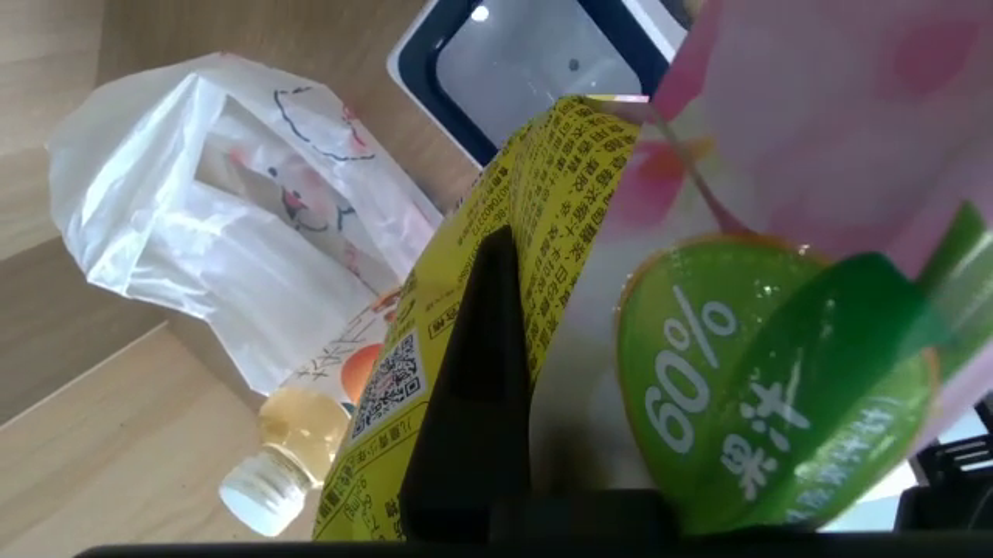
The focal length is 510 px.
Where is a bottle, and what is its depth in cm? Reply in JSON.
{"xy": [304, 416], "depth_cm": 25.6}
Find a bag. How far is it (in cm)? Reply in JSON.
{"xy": [242, 216], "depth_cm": 36.4}
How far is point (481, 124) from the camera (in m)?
0.199
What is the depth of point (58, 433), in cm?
50.1
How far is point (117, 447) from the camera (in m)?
0.527
